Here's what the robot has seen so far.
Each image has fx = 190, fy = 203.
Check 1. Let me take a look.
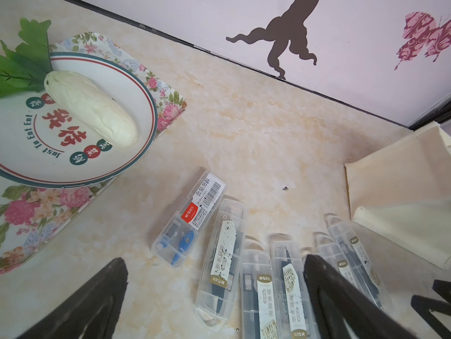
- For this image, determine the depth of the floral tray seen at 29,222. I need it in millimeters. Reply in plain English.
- Roughly 185 mm from the viewpoint.
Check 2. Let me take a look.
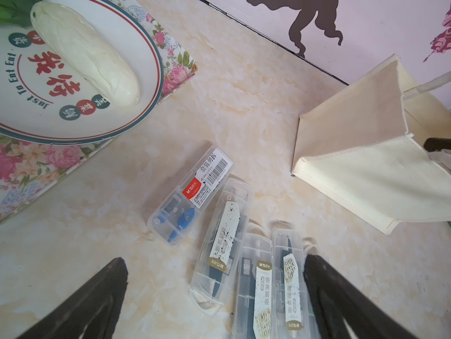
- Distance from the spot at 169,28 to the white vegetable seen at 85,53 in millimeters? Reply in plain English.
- roughly 175 mm
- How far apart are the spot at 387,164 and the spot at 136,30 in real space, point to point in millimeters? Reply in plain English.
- ~356 mm
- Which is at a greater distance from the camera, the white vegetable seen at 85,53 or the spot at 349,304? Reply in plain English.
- The white vegetable seen at 85,53 is the more distant one.
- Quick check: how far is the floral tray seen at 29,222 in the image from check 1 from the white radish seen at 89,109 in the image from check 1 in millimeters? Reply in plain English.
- Just about 128 mm.
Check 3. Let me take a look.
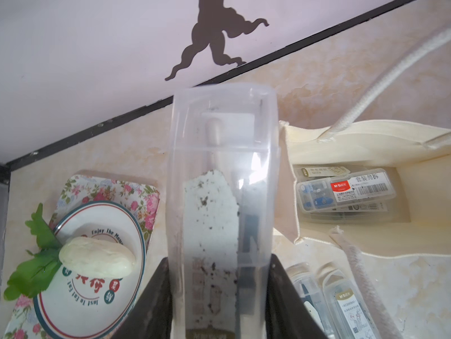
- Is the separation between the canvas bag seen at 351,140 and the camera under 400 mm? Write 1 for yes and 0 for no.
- 1
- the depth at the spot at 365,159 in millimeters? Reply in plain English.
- 292 mm or so.
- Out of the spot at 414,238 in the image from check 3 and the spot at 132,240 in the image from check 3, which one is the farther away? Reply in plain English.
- The spot at 132,240 in the image from check 3 is further away.
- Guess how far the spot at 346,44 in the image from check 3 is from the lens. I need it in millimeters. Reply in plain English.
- 426 mm or so.
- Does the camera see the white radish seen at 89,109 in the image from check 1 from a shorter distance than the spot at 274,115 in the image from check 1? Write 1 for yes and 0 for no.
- 1
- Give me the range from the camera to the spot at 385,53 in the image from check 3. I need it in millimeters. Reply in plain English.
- About 411 mm from the camera.
